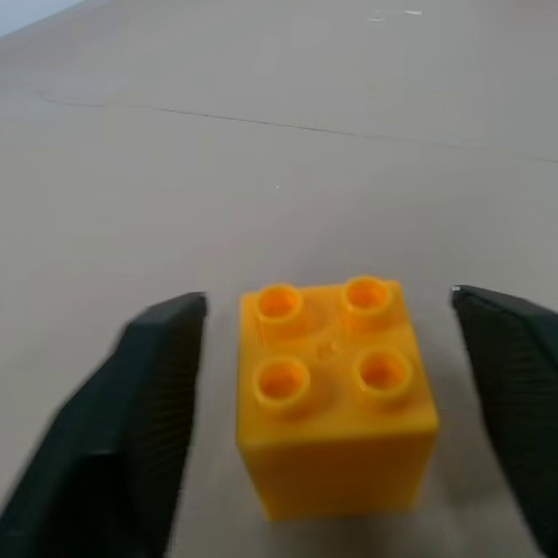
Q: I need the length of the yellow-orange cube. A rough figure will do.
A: about 2 inches
